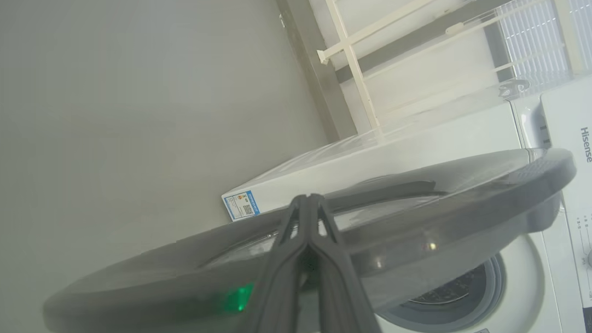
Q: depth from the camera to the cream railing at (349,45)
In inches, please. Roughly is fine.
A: roughly 46 inches
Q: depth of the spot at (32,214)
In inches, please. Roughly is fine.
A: roughly 18 inches
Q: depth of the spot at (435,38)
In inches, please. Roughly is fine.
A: roughly 42 inches
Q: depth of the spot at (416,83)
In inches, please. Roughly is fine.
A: roughly 46 inches
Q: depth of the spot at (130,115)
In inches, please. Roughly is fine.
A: roughly 27 inches
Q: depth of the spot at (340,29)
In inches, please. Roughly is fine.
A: roughly 46 inches
